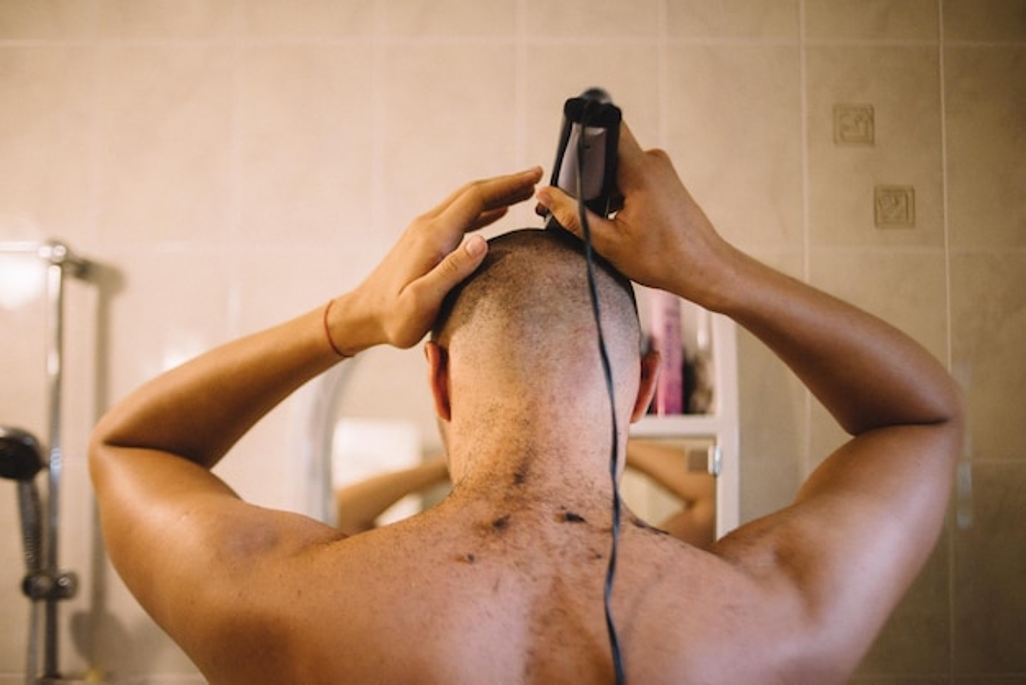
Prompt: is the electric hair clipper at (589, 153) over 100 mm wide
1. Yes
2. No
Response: 2. No

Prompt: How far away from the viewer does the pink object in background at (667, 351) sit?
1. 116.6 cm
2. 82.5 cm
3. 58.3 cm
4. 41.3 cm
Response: 1. 116.6 cm

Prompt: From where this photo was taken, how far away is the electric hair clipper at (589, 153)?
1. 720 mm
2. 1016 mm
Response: 1. 720 mm

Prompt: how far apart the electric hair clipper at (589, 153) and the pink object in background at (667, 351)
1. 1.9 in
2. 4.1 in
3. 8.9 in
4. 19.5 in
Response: 4. 19.5 in

